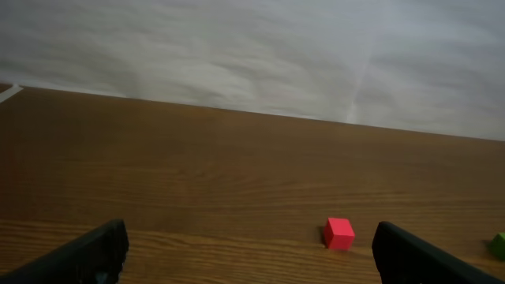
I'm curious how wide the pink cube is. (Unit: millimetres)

36 millimeters.

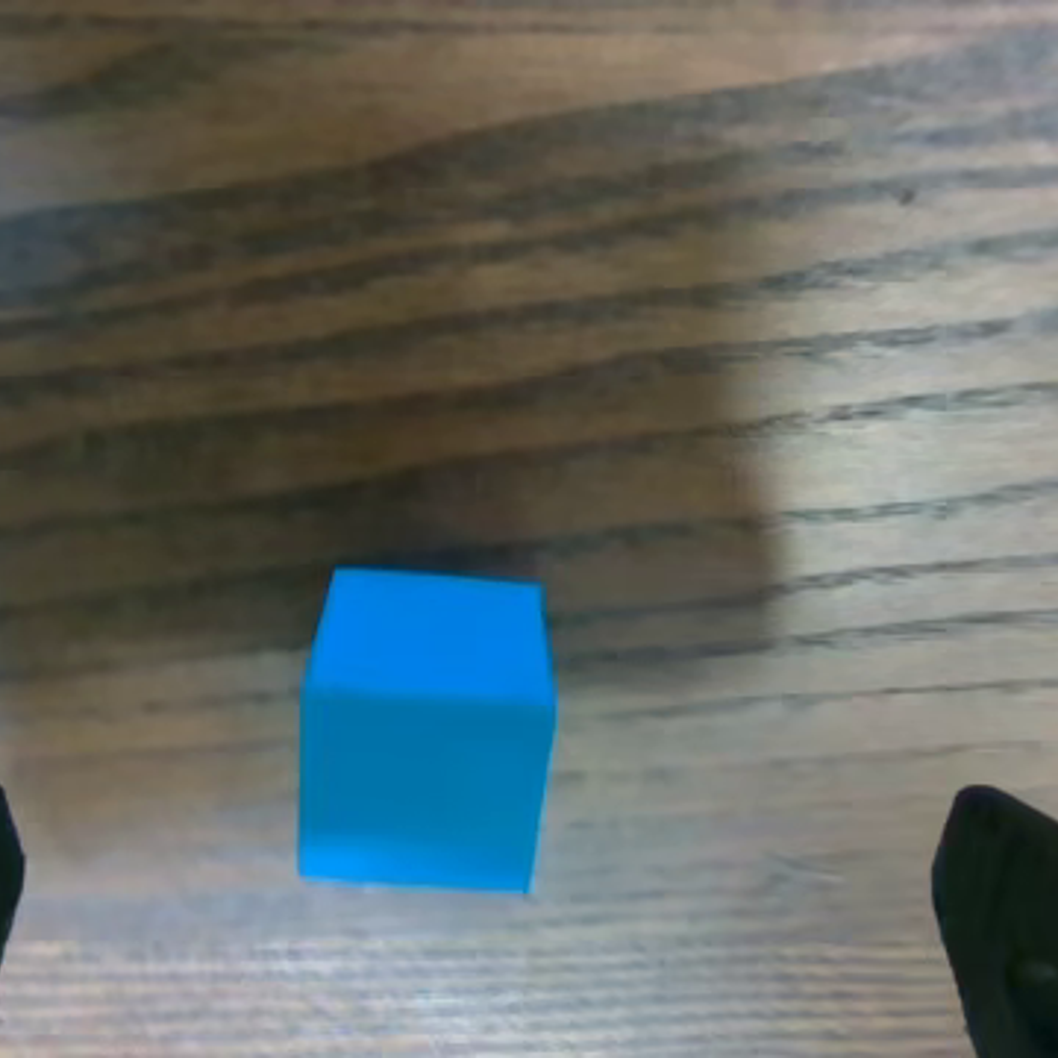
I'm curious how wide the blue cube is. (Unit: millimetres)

25 millimeters.

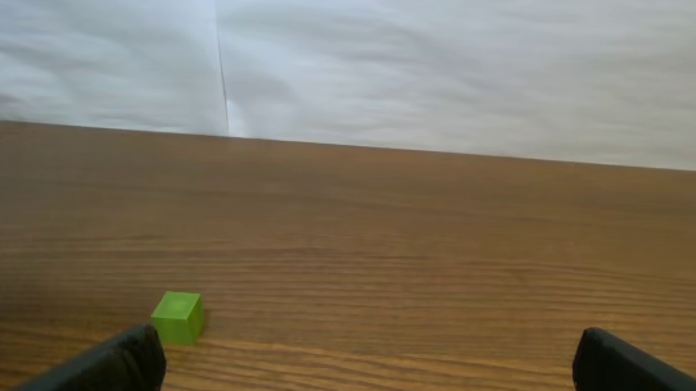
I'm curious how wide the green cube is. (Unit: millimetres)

35 millimeters.

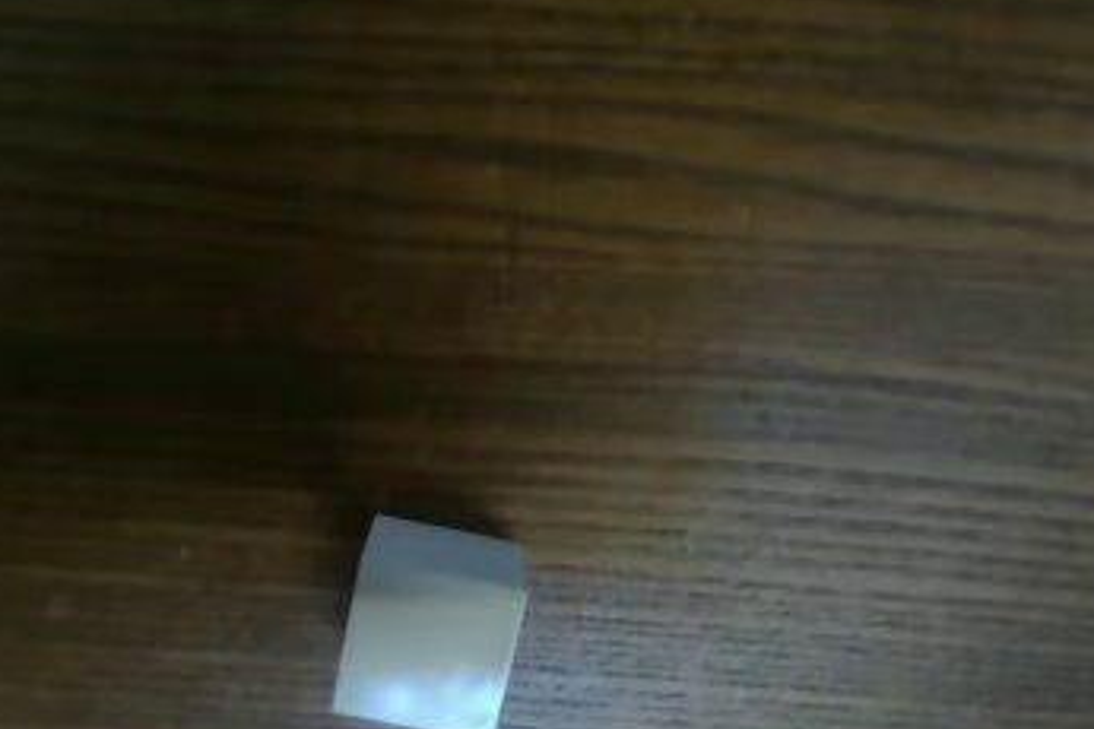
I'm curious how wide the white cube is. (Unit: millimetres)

27 millimeters.

